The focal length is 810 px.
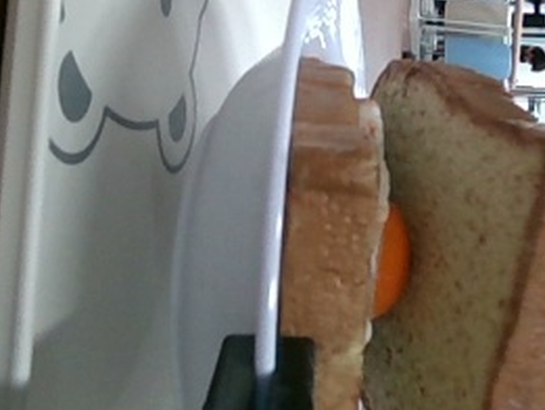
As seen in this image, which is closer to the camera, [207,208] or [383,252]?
[207,208]

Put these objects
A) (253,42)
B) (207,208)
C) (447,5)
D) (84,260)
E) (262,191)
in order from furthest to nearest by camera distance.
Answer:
1. (447,5)
2. (253,42)
3. (84,260)
4. (207,208)
5. (262,191)

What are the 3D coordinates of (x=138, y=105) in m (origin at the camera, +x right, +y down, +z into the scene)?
(-0.037, -0.028, 0.226)

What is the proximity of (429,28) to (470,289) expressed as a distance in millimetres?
1151

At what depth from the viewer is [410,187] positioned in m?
0.216

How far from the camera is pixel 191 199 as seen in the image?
19.4 cm

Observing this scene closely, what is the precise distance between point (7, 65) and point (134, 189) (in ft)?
0.239

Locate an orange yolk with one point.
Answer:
[391,260]

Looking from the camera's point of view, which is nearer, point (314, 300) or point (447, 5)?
point (314, 300)

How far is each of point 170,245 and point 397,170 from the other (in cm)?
7.9

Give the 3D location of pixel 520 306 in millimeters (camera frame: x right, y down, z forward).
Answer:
(54, 22, 178)

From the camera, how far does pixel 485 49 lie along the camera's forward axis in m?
1.268

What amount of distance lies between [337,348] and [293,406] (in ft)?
0.098

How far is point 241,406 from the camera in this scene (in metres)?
0.139

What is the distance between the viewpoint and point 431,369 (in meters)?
0.202

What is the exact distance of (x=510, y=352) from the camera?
0.591 feet

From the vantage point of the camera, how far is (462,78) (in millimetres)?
223

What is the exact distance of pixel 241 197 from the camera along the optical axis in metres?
0.163
